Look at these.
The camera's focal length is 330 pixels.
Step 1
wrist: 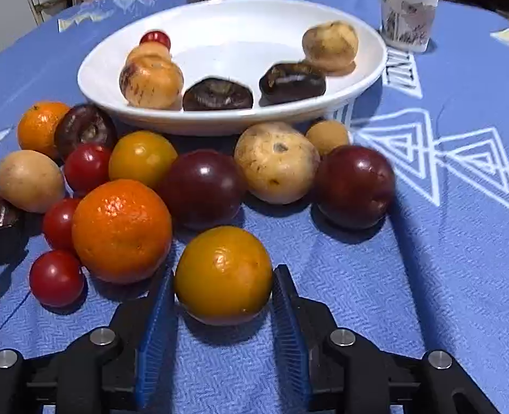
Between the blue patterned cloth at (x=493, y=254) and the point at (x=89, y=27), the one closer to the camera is the blue patterned cloth at (x=493, y=254).
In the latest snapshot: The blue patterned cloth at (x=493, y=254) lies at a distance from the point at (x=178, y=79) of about 8.6 inches.
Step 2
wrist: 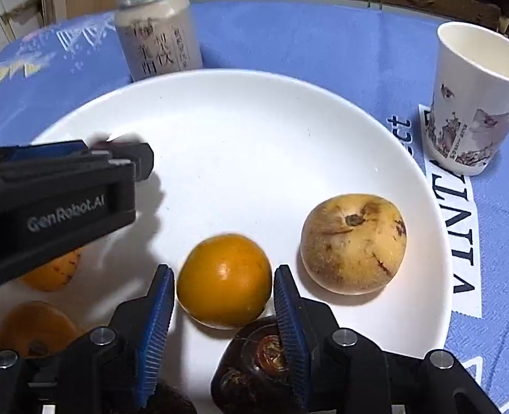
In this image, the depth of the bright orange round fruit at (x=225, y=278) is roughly 4.3 inches.
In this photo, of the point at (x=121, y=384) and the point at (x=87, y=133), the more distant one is the point at (x=87, y=133).
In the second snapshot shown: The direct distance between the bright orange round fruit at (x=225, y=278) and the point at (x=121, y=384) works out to 2.1 inches.
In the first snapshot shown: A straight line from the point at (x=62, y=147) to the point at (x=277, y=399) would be 7.3 inches long.
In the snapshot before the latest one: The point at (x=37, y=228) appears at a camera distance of 6.7 inches.
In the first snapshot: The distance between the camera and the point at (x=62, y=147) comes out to 7.2 inches.
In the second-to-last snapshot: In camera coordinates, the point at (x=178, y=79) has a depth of 8.2 inches.
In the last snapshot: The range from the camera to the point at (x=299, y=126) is 8.0 inches.
